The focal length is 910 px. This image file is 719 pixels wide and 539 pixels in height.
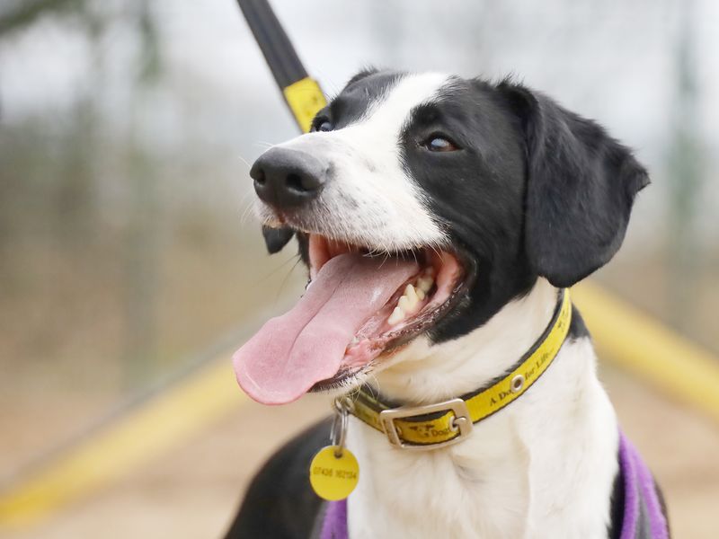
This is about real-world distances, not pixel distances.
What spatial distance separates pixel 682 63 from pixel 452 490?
4791 mm

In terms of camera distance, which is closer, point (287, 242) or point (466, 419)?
point (466, 419)

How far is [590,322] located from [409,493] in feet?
14.5

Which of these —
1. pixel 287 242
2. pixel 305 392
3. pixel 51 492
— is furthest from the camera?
pixel 51 492

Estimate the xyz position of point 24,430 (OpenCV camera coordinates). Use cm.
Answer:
(-222, 107, 603)

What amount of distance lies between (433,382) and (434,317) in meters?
0.16

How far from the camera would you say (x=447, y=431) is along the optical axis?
1.92m

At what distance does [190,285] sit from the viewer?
6.16 metres

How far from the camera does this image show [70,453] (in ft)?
18.7

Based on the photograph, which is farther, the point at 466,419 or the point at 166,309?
the point at 166,309

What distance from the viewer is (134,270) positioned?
599 centimetres

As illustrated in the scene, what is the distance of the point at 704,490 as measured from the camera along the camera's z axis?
18.3ft

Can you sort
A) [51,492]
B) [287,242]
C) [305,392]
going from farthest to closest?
[51,492] > [287,242] > [305,392]

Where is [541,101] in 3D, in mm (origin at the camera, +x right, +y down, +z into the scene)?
(419, -388, 2094)

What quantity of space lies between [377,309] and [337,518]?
497mm

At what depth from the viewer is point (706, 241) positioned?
6.33 meters

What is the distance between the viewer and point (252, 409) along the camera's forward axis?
21.7ft

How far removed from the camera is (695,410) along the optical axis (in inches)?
243

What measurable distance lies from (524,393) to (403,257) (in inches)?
15.6

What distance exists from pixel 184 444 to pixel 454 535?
4288mm

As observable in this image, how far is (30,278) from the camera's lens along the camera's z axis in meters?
5.96

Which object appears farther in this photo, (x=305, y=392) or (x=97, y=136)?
(x=97, y=136)

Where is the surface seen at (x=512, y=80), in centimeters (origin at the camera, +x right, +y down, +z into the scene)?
(37, -46, 222)
